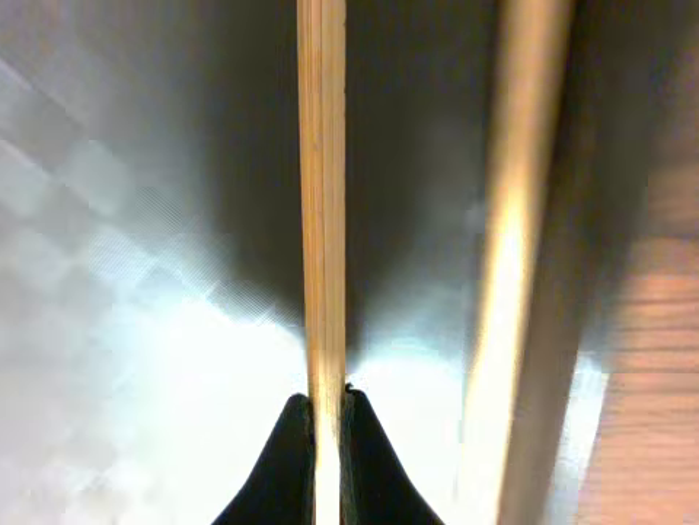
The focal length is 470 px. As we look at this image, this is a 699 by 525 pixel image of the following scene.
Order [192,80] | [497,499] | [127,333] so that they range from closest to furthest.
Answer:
[192,80]
[127,333]
[497,499]

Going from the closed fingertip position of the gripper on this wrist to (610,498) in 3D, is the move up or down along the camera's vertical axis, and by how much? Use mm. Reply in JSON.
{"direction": "down", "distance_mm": 26}

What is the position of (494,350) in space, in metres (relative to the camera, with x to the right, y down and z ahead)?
(0.032, 0.020, 0.108)

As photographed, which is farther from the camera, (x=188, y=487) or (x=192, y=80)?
(x=188, y=487)

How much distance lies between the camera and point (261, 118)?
0.288 ft

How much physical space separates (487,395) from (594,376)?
0.03 metres

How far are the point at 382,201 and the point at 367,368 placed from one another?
0.04 metres

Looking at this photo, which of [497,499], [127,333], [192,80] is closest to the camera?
[192,80]

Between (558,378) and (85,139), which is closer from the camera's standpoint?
(85,139)

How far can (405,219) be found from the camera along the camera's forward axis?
0.312ft

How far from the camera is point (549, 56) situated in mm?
85

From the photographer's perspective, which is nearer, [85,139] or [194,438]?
[85,139]

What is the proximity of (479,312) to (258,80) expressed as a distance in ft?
0.21

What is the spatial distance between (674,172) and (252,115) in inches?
3.18

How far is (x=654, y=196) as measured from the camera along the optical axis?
0.10 meters

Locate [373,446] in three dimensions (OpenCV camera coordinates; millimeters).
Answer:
(4, 29, 74)

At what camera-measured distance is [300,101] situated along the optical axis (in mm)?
86

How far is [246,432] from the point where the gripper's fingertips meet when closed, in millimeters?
30

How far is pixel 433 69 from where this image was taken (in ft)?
0.28

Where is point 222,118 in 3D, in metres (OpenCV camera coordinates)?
(-0.024, -0.027, 0.088)

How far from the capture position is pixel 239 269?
0.10 meters

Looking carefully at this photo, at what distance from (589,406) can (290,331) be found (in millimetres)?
73

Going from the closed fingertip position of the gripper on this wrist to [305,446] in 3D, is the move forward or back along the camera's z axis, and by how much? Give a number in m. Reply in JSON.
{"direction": "back", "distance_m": 0.017}

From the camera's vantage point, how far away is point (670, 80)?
0.09 metres

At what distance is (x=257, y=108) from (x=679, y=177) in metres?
0.08

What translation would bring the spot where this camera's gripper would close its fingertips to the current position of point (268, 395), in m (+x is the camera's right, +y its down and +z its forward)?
(-0.013, -0.003, 0.017)

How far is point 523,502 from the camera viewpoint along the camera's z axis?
12.8 centimetres
